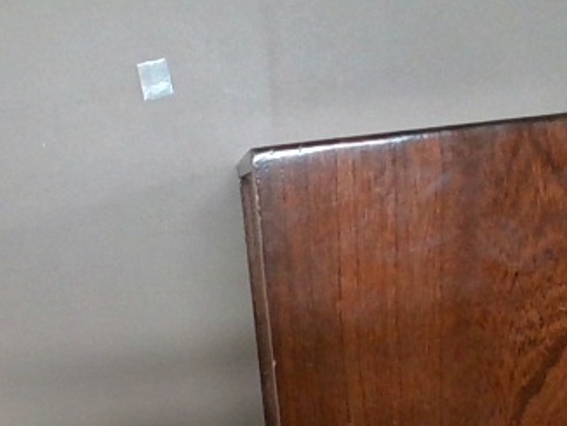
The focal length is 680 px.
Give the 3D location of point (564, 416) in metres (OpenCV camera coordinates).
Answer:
(0.148, 0.109, 0.371)

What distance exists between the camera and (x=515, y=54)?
1.893 feet

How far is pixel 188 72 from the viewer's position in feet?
1.796

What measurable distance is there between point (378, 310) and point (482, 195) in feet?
0.256

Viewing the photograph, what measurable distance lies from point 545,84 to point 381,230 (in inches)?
11.63

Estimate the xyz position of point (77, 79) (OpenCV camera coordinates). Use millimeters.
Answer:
(-166, -108, 537)

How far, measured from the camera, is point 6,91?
0.531m

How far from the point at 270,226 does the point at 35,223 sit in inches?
10.65

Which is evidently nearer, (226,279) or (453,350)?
(453,350)

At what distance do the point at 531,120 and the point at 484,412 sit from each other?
15.2cm

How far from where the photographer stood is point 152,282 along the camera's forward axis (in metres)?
0.549

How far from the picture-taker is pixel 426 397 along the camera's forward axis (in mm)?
360

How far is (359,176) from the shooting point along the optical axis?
354 millimetres

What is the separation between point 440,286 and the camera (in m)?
0.359

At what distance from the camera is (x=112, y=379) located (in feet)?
1.796

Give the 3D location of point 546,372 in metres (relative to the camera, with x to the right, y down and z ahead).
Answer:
(0.137, 0.085, 0.368)

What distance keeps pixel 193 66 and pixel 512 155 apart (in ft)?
0.912

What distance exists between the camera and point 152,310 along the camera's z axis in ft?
1.804

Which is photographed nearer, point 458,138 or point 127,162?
point 458,138

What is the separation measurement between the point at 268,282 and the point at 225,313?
21.5 cm

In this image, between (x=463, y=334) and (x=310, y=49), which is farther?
(x=310, y=49)
